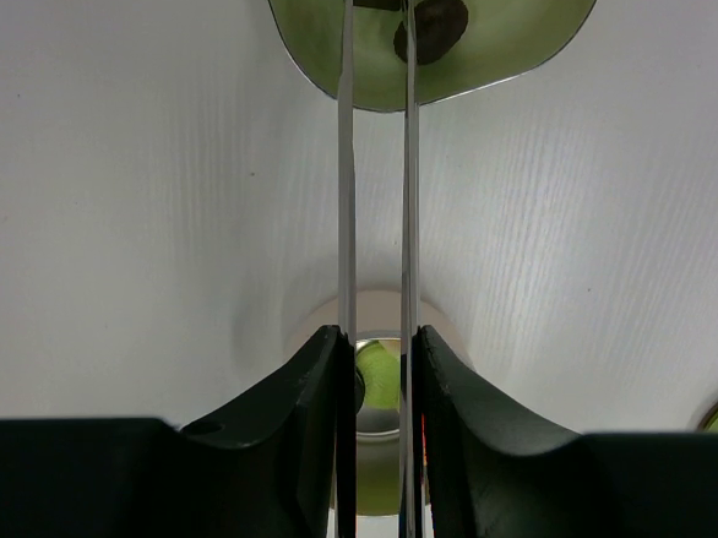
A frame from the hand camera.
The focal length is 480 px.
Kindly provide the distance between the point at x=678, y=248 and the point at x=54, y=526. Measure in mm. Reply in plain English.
It comes to 328 mm.

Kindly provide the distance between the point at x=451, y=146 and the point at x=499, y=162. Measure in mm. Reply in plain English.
It comes to 28 mm.

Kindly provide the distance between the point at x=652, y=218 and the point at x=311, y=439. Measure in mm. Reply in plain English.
It comes to 277 mm.

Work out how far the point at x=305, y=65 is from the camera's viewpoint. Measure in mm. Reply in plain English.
I'd say 210 mm.

